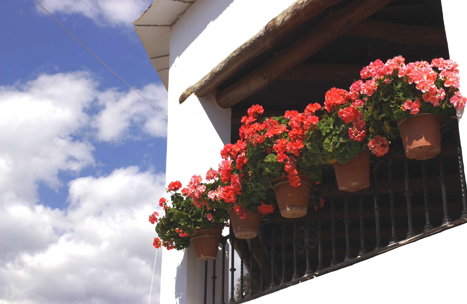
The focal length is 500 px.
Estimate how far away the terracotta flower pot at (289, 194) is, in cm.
371.3
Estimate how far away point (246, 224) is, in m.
4.070
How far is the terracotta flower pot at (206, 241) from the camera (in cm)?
434.0
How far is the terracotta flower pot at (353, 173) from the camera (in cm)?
338.5
